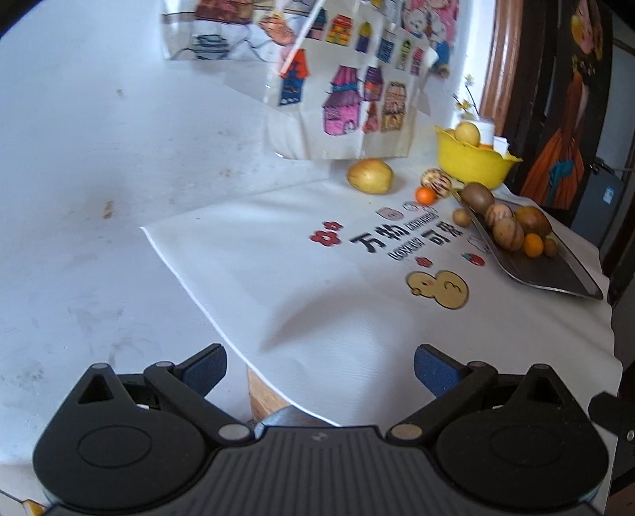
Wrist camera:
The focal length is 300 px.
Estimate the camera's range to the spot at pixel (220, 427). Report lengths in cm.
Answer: 6.1 centimetres
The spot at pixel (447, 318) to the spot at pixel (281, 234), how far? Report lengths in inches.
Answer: 7.0 inches
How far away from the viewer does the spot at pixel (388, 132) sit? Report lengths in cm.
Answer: 48.7 centimetres
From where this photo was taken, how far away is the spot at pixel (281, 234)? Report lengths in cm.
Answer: 29.7 centimetres
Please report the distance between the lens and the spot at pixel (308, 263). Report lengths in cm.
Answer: 26.4 centimetres
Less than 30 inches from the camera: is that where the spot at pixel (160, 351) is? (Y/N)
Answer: Y
